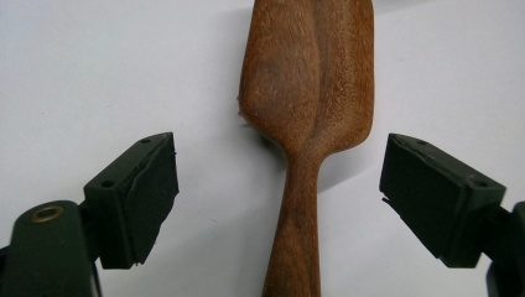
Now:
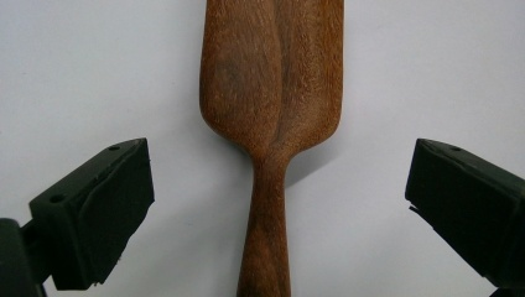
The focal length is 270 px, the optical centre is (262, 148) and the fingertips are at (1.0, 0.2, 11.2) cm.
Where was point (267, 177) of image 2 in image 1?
[302, 171]
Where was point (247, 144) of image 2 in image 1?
[283, 137]
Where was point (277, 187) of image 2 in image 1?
[311, 183]
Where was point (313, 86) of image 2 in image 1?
[348, 91]
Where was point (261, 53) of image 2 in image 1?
[301, 58]
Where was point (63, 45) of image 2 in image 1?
[113, 45]
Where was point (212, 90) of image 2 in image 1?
[253, 86]
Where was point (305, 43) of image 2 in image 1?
[341, 54]
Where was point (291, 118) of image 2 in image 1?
[327, 117]
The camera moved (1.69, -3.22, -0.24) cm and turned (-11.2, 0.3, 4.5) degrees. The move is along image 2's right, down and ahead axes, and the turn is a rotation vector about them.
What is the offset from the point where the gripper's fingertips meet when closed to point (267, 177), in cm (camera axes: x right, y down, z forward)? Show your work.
Match in image 1: (302, 171)
Lens distortion: small
Corrected for the turn = (302, 171) rotated by (11.2, -0.3, -4.5) degrees = (300, 115)
Disparity in y = 115 - 177 = -62 px
Pixels from centre = 115 - 148 = -33 px
Depth = (focal length · move down - pixels from centre · move ahead) / disparity = (270 · (-3.22) - (-33) · (-0.24)) / (-62) = (-869.4 - 7.92) / (-62) = -877.32 / (-62) = 14.2 cm
Right of the camera = (x - centre x) · depth / focal length = (267 - 262) · 14.2 / 270 = 0.3 cm
Down from the camera = (y - centre y) · depth / focal length = (177 - 148) · 14.2 / 270 = 1.5 cm
From the fingertips = (right, down, depth) - fingertips = (0.3, 1.5, 14.2) - (1.0, 0.2, 11.2) = (-0.7, 1.3, 3.0) cm
Between the fingers? no
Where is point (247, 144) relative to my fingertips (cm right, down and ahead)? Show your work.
Match in image 1: (283, 137)
Lens distortion: small
Corrected for the turn = (283, 137) rotated by (11.2, -0.3, -4.5) degrees = (279, 81)
Disparity in y = 81 - 144 = -63 px
Pixels from centre = 81 - 148 = -67 px
Depth = (focal length · move down - pixels from centre · move ahead) / disparity = (270 · (-3.22) - (-67) · (-0.24)) / (-63) = (-869.4 - 16.08) / (-63) = -885.48 / (-63) = 14.1 cm
Right of the camera = (x - centre x) · depth / focal length = (247 - 262) · 14.1 / 270 = -0.8 cm
Down from the camera = (y - centre y) · depth / focal length = (144 - 148) · 14.1 / 270 = -0.2 cm
From the fingertips = (right, down, depth) - fingertips = (-0.8, -0.2, 14.1) - (1.0, 0.2, 11.2) = (-1.8, -0.4, 2.9) cm
Between the fingers? no
